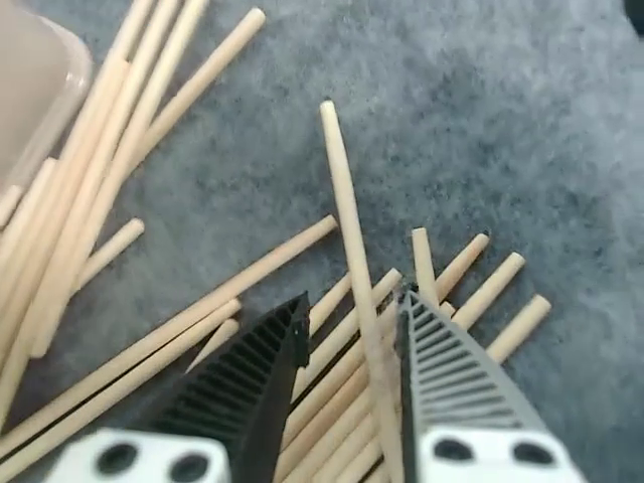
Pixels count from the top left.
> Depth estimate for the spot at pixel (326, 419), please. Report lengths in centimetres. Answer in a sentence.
The estimated depth of the spot at pixel (326, 419) from the camera is 13.8 cm.
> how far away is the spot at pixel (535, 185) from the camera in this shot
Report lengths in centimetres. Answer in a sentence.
Seen from the camera, the spot at pixel (535, 185) lies at a depth of 14.6 cm.
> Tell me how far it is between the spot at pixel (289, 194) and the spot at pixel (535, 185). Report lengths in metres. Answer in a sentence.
A string stretched from the spot at pixel (289, 194) to the spot at pixel (535, 185) would measure 0.080 m.
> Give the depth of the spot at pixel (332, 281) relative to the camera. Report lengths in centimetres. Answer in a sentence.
The z-distance from the camera to the spot at pixel (332, 281) is 14.9 cm.
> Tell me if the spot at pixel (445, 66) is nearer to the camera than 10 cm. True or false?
false
